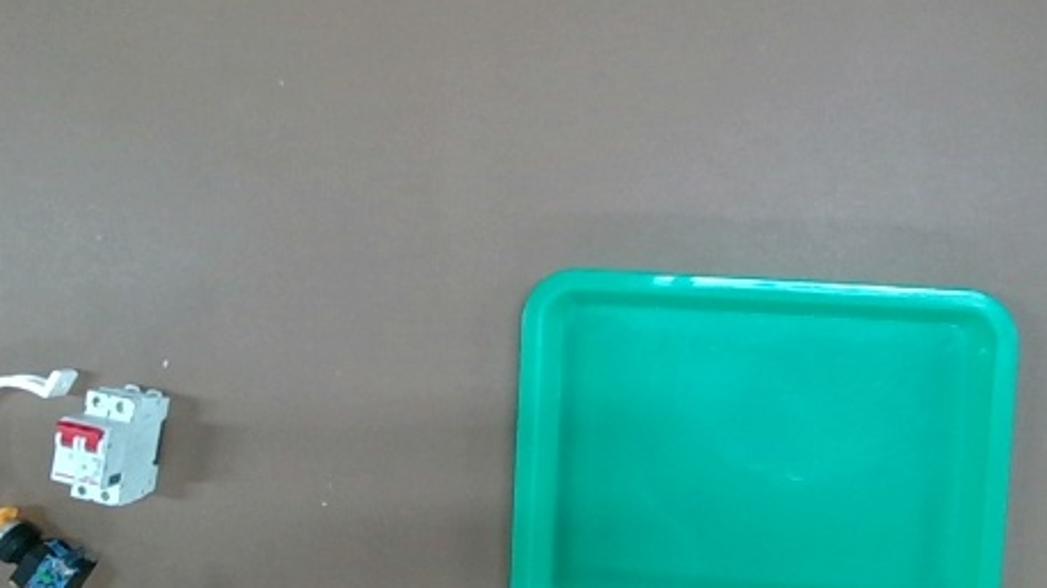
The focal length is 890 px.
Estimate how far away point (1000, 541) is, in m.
0.59
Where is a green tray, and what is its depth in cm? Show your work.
Location: (760, 470)
Edges: (517, 455), (1007, 486)
Apparent size = √((1007 - 517)² + (486 - 455)²) = 491 px
Real size ≈ 33.4 cm
Depth = focal length · real size / apparent size = 890 · 33.4 / 491 = 60.5 cm
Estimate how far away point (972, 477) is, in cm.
60.3
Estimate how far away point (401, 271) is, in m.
0.64
